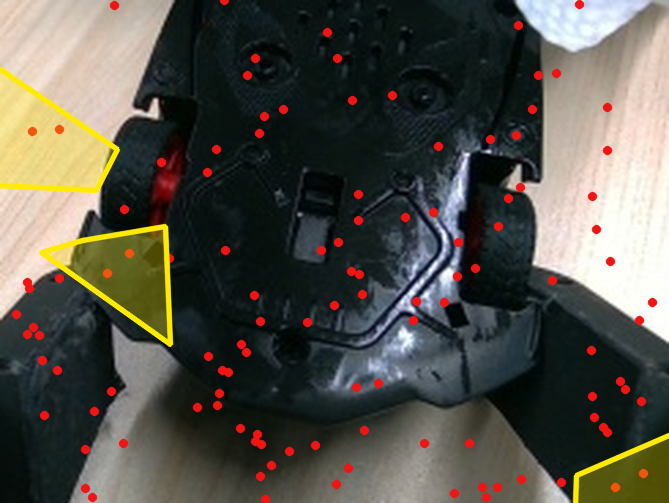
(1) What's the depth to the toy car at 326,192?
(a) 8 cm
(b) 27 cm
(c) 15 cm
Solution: a
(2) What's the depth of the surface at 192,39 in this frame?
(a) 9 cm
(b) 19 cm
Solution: a
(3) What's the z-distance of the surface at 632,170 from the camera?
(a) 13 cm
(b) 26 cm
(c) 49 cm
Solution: a
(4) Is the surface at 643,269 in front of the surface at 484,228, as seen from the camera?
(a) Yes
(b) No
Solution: b
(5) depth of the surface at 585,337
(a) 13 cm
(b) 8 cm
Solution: b
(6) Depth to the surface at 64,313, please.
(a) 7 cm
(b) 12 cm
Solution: a
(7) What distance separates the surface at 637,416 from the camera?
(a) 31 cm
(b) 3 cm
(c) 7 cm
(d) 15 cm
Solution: c
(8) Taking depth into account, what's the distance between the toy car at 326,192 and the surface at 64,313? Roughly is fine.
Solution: 4 cm.
